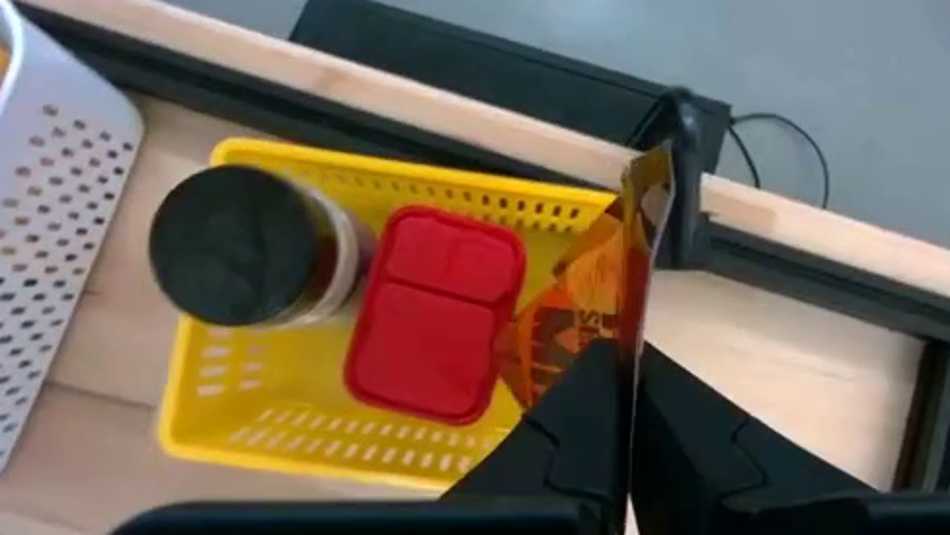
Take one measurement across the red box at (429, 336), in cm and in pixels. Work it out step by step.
Actual span ≈ 6.4 cm
Edges: (409, 412), (464, 213)
Apparent span = √((464 - 409)² + (412 - 213)²) = 206 px
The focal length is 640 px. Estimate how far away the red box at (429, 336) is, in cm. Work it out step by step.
Distance = focal length × actual span / apparent span = 640 × 6.4 / 206 = 19.9 cm
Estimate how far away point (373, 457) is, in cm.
23.0
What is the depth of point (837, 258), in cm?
29.5
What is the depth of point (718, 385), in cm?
29.0
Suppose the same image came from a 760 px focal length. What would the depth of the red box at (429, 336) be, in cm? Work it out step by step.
Distance = focal length × actual span / apparent span = 760 × 6.4 / 206 = 23.6 cm
